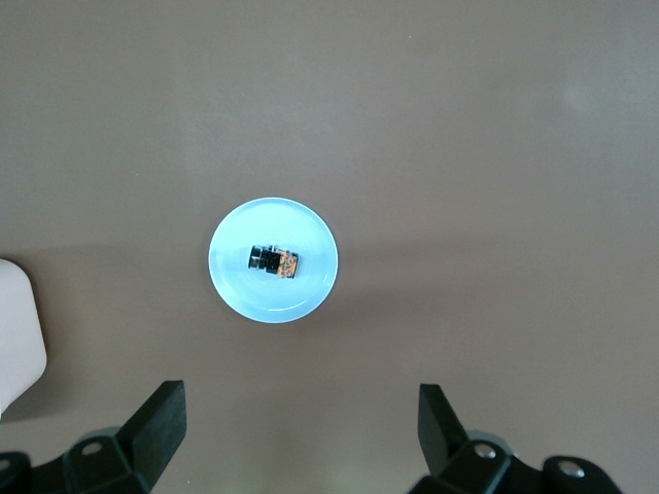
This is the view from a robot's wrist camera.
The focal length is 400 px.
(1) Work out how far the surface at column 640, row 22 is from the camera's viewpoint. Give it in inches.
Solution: 22.0
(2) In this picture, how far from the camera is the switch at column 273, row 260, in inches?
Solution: 22.2
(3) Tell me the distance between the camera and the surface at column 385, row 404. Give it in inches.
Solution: 25.2
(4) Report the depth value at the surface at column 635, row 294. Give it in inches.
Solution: 24.8
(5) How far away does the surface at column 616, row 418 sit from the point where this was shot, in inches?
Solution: 26.2
